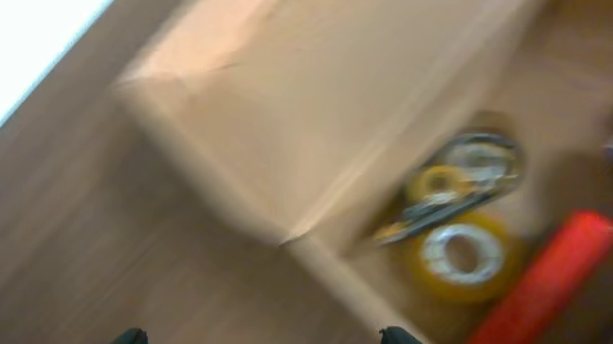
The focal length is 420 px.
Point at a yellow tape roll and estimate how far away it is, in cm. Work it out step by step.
Pixel: (461, 256)
Endpoints: (422, 283), (513, 240)
Apparent span = √((513 − 422)² + (283 − 240)²) = 101 px
Physical span ≈ 5.6 cm
Distance from the camera = focal length × physical span / apparent span = 420 × 5.6 / 101 = 23.3 cm
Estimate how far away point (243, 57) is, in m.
0.257
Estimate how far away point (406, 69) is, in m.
0.194
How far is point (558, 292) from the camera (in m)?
0.203
